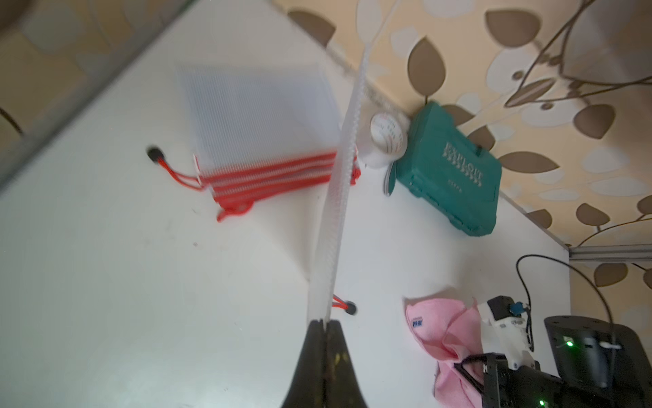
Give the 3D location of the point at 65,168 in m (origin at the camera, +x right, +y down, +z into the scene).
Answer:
(-0.299, -0.037, 0.262)

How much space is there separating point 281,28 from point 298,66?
0.251 feet

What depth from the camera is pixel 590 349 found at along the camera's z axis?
0.813 feet

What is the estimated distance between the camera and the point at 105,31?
31.4cm

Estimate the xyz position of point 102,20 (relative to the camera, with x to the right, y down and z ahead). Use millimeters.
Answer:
(-298, -228, 304)

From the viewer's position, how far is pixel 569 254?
70.3 centimetres

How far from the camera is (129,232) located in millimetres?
274

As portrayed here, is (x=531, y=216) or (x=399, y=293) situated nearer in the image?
(x=399, y=293)

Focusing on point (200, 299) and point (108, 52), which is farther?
point (108, 52)

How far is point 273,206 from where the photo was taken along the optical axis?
0.350 m

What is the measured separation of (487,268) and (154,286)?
0.630 m

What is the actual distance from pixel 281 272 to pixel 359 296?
0.457ft

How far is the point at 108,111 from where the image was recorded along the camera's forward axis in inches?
11.40

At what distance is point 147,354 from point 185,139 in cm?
25.2

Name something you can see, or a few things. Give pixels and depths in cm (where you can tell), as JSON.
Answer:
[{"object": "document bag", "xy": [344, 184]}, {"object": "pink cloth", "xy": [440, 336], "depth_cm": 42.3}]

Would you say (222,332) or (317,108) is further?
(317,108)

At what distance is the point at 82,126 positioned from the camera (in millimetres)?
276

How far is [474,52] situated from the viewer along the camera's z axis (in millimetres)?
398
